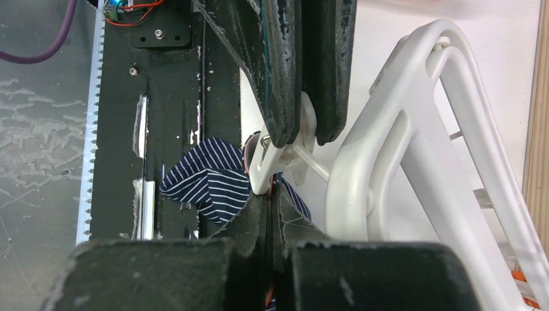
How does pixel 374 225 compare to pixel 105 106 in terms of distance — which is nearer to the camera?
pixel 374 225

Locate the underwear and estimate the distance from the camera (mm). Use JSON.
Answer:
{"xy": [208, 182], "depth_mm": 289}

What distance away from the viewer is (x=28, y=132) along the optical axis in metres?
0.306

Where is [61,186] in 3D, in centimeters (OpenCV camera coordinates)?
(-22.6, 3.2, 29.6)

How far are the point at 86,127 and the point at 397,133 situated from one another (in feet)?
1.075

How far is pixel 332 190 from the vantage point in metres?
0.090

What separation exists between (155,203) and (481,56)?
421mm

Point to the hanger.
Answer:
(401, 149)

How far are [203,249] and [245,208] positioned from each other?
7.2cm

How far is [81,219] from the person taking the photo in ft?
0.952

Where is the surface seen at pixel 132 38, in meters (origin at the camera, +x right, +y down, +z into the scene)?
(-0.166, -0.139, 0.327)

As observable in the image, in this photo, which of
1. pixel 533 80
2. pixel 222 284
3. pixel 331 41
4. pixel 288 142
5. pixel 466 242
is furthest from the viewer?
pixel 533 80

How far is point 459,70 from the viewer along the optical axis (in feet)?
0.451

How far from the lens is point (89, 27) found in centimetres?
33.3

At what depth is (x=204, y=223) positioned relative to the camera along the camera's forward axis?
296mm

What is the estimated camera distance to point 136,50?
32.8 cm

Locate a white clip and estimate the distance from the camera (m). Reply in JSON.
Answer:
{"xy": [274, 162], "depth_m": 0.116}

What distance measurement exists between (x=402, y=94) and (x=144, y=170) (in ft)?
0.909

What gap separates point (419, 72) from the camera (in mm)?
108

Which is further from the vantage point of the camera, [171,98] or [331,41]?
[171,98]
